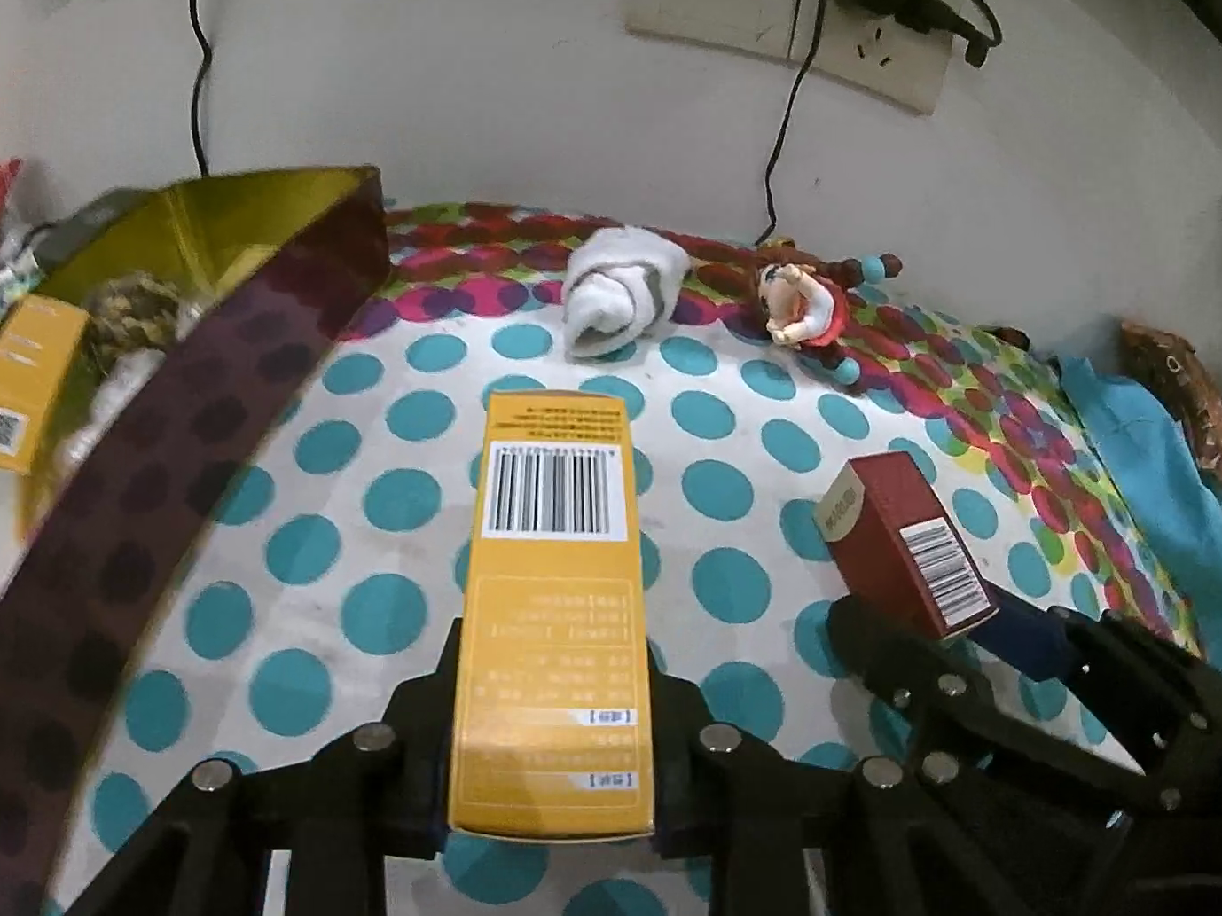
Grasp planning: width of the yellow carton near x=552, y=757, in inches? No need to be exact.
1 inch

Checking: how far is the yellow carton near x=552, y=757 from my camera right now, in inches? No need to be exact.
3 inches

